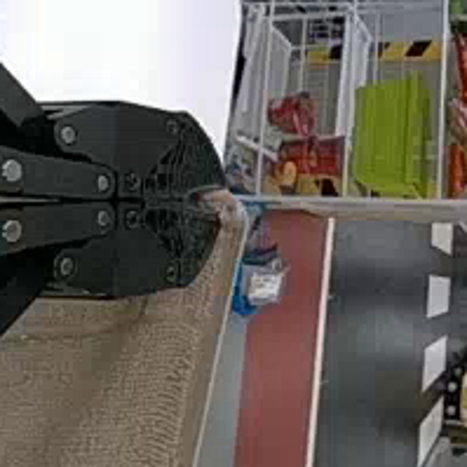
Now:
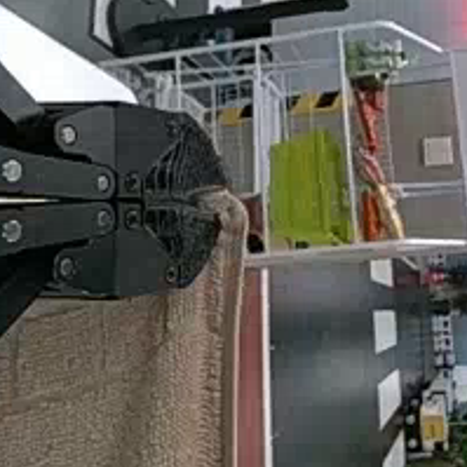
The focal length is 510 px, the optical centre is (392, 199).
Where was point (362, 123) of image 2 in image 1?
[460, 71]
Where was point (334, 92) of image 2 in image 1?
[427, 41]
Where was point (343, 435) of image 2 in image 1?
[387, 391]
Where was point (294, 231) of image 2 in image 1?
[374, 178]
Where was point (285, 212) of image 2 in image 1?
[367, 157]
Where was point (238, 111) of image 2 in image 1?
[326, 51]
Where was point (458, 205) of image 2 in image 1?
out of view
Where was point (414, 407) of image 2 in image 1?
[456, 375]
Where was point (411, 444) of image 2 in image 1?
[450, 411]
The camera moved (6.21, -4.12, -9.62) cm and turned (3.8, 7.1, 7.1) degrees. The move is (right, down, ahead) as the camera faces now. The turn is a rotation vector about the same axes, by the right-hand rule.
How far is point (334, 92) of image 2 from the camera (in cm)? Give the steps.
Same point in image 1: (427, 41)
Lens distortion: small
With the camera's turn undone = (427, 41) rotated by (-3.8, -7.1, -7.1) degrees = (346, 78)
Parallax in y = 78 - 92 = -14 px
Pixels from centre = 78 - 199 = -121 px
Depth = (focal length * move down - pixels from centre * move ahead) / parallax = (510 * (-4.12) - (-121) * (-9.62)) / (-14) = (-2101.2 - 1164.02) / (-14) = -3265.22 / (-14) = 233.2 cm
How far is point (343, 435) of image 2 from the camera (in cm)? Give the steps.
Same point in image 1: (387, 391)
Lens distortion: small
With the camera's turn undone = (387, 391) rotated by (-3.8, -7.1, -7.1) degrees = (349, 435)
Parallax in x = 349 - 343 = 6 px, too small to triangulate
Depth ≈ 455.4 cm
